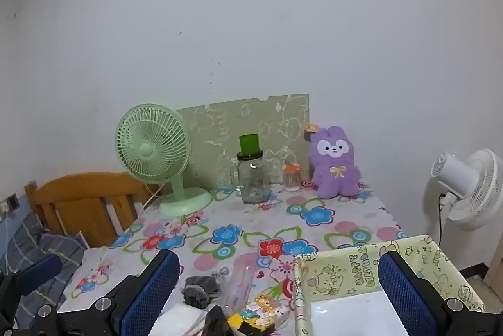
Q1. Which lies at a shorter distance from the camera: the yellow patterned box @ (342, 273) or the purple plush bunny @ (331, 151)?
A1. The yellow patterned box.

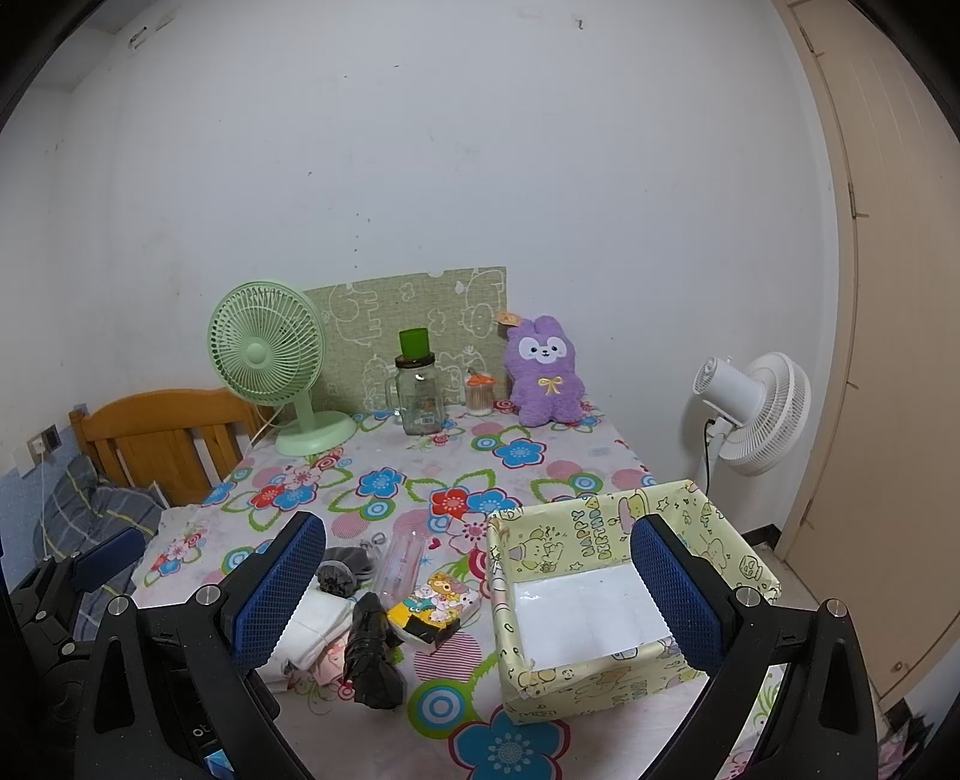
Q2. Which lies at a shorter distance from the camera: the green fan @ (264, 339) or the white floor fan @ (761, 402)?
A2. The green fan.

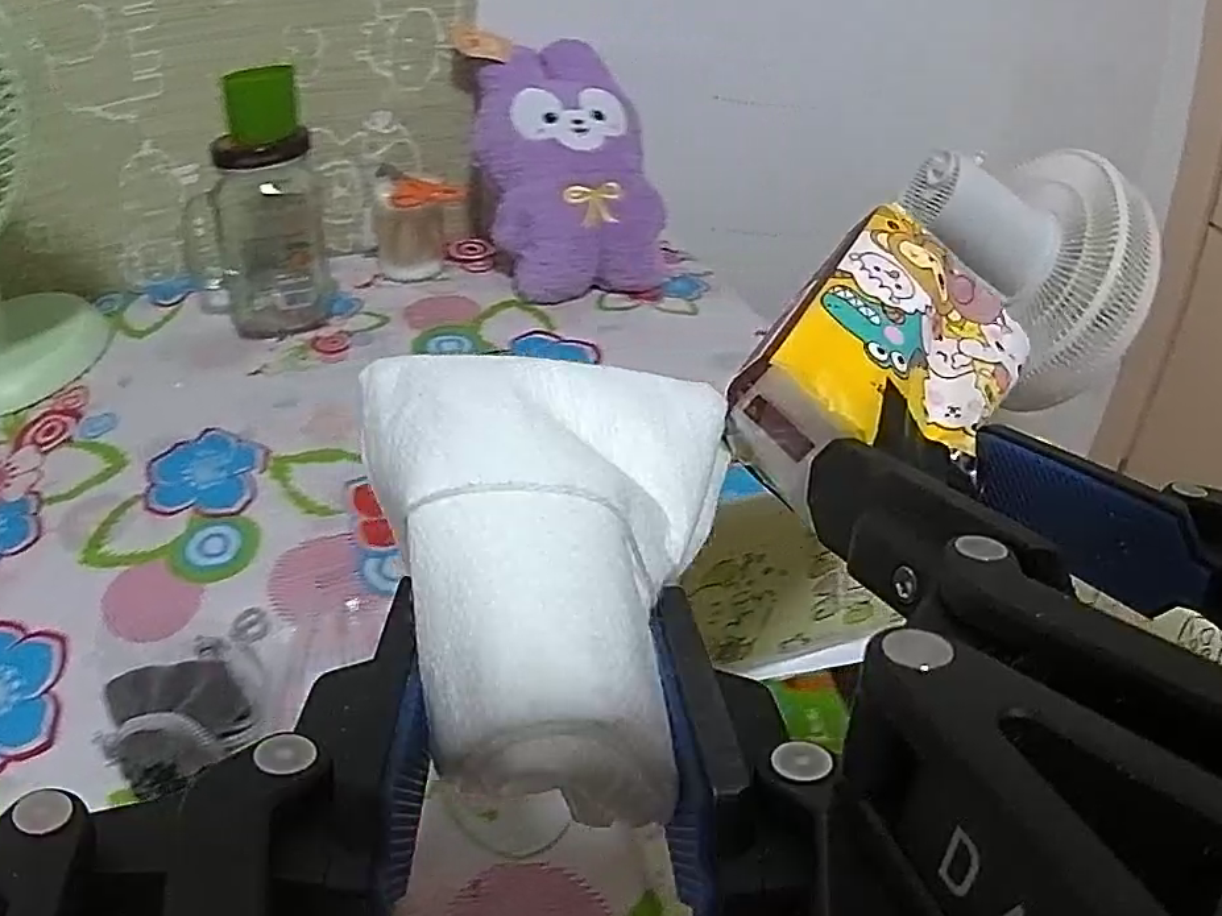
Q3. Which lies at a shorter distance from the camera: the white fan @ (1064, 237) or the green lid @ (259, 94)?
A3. The green lid.

